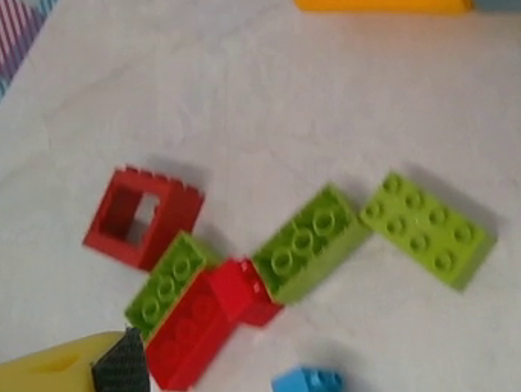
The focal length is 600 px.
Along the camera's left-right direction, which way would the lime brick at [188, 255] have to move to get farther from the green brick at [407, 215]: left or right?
left
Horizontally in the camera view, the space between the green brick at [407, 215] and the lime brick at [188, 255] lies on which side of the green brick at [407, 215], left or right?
left
